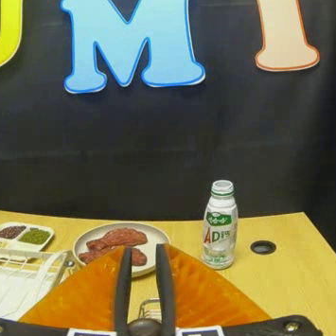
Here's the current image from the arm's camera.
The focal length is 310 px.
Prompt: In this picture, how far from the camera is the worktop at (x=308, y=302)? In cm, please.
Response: Its depth is about 43.5 centimetres.

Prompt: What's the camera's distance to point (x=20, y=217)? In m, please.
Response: Roughly 0.783 metres.

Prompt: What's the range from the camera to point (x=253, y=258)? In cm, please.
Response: About 59.7 centimetres.

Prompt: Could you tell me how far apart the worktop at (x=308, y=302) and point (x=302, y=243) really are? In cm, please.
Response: roughly 20.9 centimetres

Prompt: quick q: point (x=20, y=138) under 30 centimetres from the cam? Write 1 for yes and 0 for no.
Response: 0

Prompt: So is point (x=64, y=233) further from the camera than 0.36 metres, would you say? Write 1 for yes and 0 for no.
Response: 1

